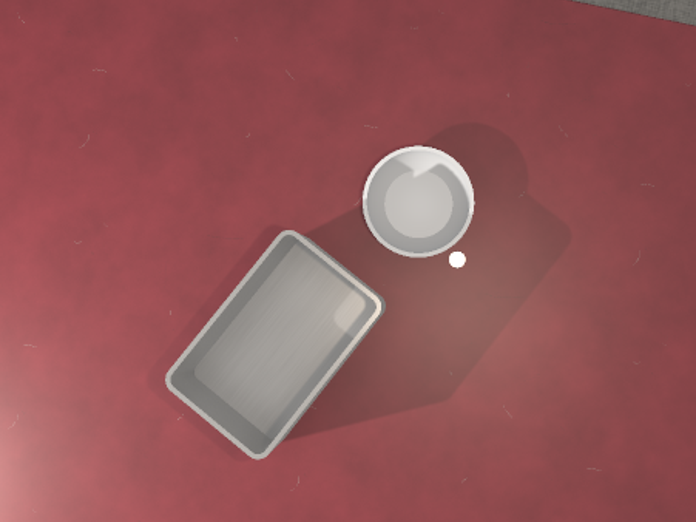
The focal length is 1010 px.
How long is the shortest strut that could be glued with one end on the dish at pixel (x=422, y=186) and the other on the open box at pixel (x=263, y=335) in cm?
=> 4.6 cm
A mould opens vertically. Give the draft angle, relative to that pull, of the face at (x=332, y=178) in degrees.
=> 90°
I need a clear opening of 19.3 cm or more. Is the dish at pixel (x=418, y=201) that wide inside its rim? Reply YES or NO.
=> NO
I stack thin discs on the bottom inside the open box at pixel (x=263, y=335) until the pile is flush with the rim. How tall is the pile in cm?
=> 10.6 cm
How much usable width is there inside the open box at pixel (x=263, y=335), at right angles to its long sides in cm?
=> 12.3 cm
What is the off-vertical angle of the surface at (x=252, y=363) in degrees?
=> 90°
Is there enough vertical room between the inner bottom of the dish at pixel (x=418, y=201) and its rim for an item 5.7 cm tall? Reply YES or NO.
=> NO
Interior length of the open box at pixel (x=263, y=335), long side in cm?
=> 19.5 cm
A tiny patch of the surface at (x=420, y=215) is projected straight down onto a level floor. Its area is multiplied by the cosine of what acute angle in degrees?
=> 0°
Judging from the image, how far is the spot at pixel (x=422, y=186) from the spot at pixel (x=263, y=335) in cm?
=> 24.7 cm
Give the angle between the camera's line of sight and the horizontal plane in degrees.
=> 85°
